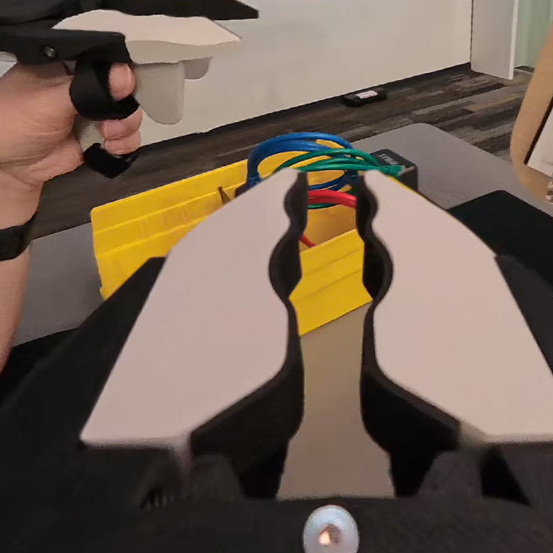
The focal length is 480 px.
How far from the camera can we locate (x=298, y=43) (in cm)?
283.1

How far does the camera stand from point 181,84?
0.851 ft

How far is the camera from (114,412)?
7.4 centimetres

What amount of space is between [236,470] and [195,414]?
0.013 metres

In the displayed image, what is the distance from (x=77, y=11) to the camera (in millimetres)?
272

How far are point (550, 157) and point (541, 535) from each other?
371 mm

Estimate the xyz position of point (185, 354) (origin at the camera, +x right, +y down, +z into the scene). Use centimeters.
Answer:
(-1.3, 1.1, 8.1)

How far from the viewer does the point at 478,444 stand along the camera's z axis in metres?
0.065

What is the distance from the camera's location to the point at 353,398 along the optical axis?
1.339 feet

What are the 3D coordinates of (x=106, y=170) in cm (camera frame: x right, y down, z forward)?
(-11.5, -7.7, 34.4)

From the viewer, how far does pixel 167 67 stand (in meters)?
0.251

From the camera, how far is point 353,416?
0.395 meters

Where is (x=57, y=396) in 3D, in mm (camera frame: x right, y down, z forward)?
(-30, 16, 77)

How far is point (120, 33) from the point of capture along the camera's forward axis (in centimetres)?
23.3
